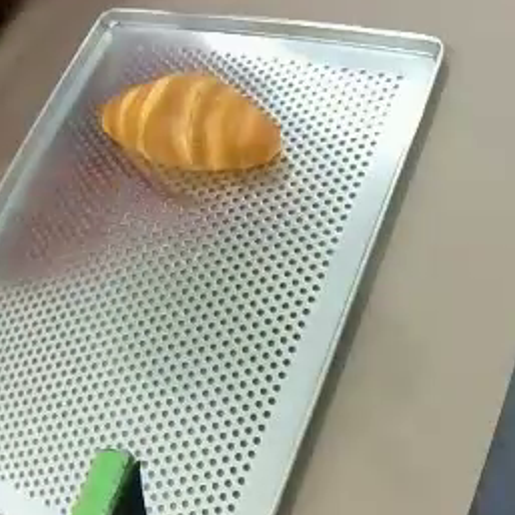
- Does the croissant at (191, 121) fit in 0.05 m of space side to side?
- No
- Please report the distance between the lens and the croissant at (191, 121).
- About 18.1 in
